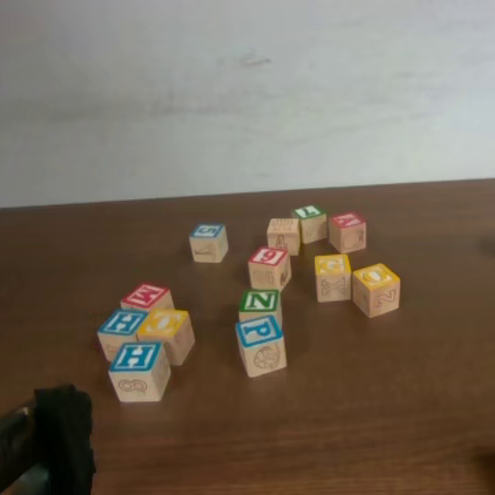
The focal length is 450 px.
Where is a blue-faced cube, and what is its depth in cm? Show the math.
Pixel: (139, 373)
Opposite edges: (109, 372), (169, 372)
Apparent size = 169 - 109 = 60 px
Actual size ≈ 4.1 cm
Distance from the camera = focal length × actual size / apparent size = 450 × 4.1 / 60 = 30.7 cm
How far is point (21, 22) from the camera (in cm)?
51.1
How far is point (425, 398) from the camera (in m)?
0.30
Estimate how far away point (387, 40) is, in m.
0.53
